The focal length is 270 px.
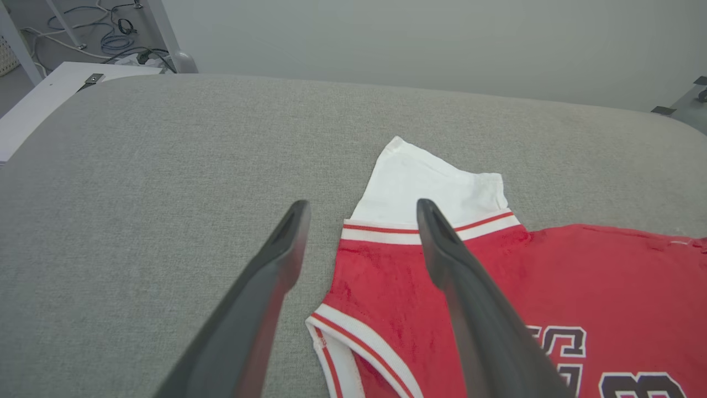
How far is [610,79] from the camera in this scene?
576 mm

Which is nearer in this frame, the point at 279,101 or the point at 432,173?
the point at 432,173

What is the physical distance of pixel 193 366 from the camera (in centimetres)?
5.2

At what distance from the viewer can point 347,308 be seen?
19.6 cm

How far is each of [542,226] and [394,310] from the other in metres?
0.179

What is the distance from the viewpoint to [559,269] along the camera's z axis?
236 mm

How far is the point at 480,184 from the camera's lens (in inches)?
10.97

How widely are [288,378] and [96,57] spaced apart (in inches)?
52.59

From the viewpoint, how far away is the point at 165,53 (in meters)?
0.921

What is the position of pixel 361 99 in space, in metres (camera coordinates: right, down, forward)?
(0.011, -0.121, 0.360)

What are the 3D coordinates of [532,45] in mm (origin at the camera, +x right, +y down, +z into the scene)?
(359, -291, 527)

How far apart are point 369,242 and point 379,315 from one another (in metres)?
0.056

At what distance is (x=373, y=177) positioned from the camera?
10.70 inches

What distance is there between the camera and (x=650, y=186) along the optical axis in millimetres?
329

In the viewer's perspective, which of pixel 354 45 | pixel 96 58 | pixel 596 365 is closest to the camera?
pixel 596 365

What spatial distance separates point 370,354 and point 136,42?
1.380 meters

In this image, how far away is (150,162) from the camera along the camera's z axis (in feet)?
0.853

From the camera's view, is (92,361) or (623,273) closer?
(92,361)

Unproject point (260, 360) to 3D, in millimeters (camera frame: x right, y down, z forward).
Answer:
(-22, 41, 64)

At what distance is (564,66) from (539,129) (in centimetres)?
32.3

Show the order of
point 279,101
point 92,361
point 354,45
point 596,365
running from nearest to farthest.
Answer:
point 92,361
point 596,365
point 279,101
point 354,45

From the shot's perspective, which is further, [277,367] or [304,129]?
[304,129]

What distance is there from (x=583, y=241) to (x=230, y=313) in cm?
31.8
